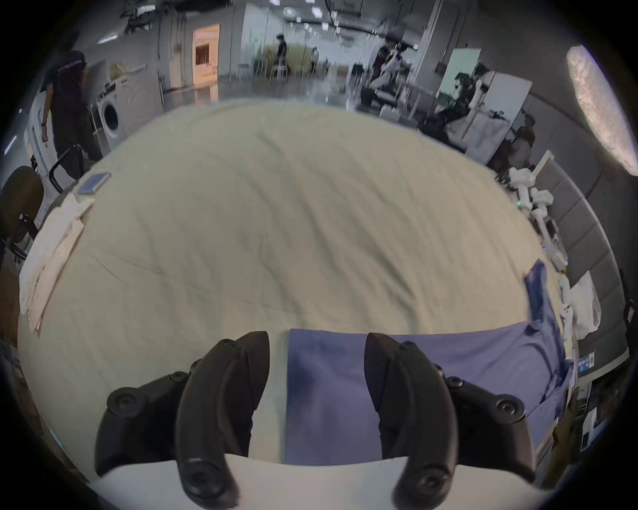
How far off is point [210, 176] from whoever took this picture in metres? 0.242
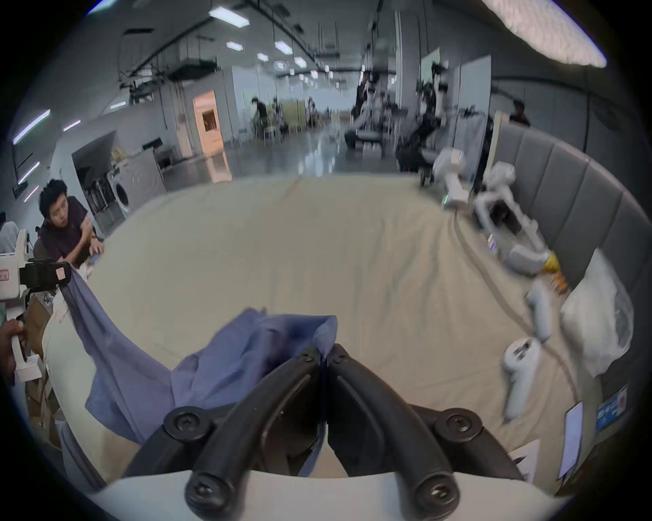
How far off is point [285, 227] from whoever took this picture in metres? 0.483
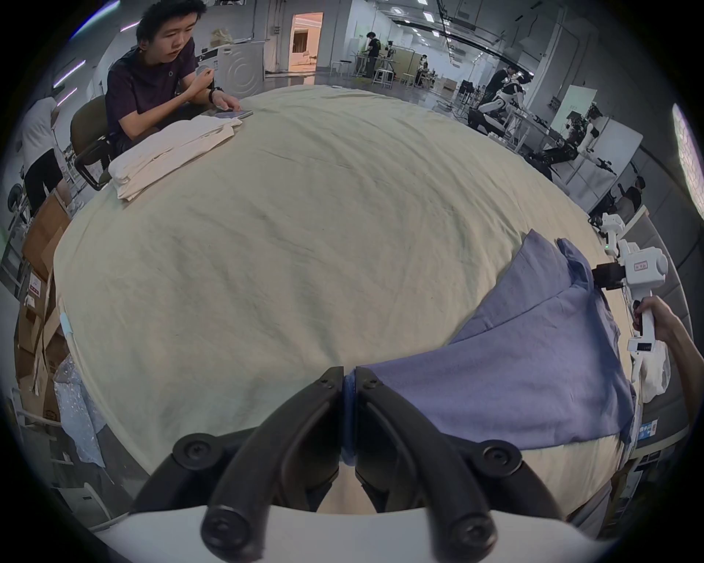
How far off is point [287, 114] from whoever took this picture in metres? 0.368
